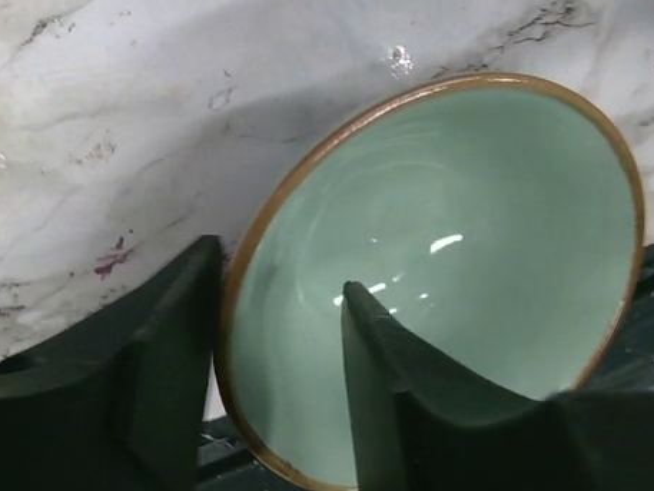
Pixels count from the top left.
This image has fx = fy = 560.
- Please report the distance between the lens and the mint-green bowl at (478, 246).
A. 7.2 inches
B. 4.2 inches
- A. 7.2 inches
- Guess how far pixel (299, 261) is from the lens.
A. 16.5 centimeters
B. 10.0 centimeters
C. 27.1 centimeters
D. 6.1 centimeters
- A. 16.5 centimeters
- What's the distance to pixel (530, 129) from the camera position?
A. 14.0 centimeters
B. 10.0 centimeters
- A. 14.0 centimeters
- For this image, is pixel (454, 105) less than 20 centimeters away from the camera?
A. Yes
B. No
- A. Yes
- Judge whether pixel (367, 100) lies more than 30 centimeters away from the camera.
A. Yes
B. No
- B. No
